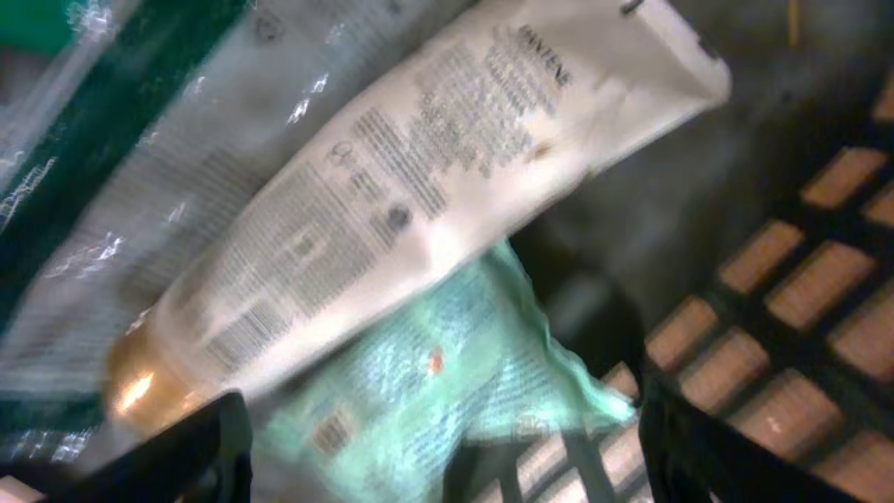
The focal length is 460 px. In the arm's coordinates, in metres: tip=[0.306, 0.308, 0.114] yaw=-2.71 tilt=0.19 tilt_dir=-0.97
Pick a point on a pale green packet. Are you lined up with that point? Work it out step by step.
Pale green packet: at (457, 375)
Spot straight below the gripper: (452, 292)
Error right in the image ≈ 0.002 m
Error up in the image ≈ -0.029 m
Image right, in the arm's axes = (cos(yaw), sin(yaw)) = (cos(-2.71), sin(-2.71)) = (-0.908, -0.418)
Image up, in the arm's axes = (-sin(yaw), cos(yaw)) = (0.418, -0.908)
Move = error right × image right + error up × image up = 0.002 × (-0.908, -0.418) + (-0.029) × (0.418, -0.908) = (-0.014, 0.025) m
Goal = tip + move = (0.306, 0.308) + (-0.014, 0.025) = (0.292, 0.333) m
Distance to move = √((-0.014)² + 0.025²) = 0.029 m
Lined up (within 0.02 m)? 0.029 ≥ 0.02, so no
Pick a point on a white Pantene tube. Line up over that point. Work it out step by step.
White Pantene tube: at (553, 81)
Spot straight below the gripper: (452, 292)
Error right in the image ≈ 0.030 m
Error up in the image ≈ 0.072 m
Image right, in the arm's axes = (cos(yaw), sin(yaw)) = (cos(-2.71), sin(-2.71)) = (-0.908, -0.418)
Image up, in the arm's axes = (-sin(yaw), cos(yaw)) = (0.418, -0.908)
Move = error right × image right + error up × image up = 0.030 × (-0.908, -0.418) + 0.072 × (0.418, -0.908) = (0.003, -0.078) m
Goal = tip + move = (0.306, 0.308) + (0.003, -0.078) = (0.309, 0.230) m
Distance to move = √(0.003² + (-0.078)²) = 0.078 m
Lined up already (within 0.02 m)? 0.078 ≥ 0.02, so no
